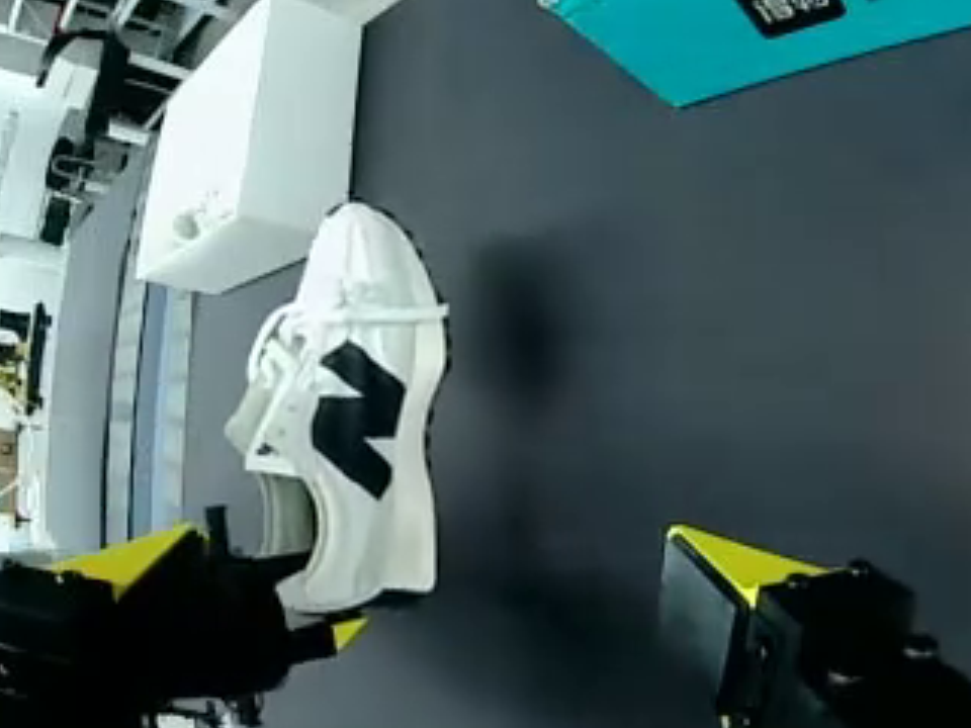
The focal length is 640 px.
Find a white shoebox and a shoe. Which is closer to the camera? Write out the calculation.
White shoebox: pixel (253, 153), depth ~ 64.4 cm
Shoe: pixel (347, 362), depth ~ 40.2 cm
Compare the depths: 40.2 < 64.4
Closer: shoe
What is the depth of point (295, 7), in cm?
71.3
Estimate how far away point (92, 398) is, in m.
1.643
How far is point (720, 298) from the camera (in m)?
0.385
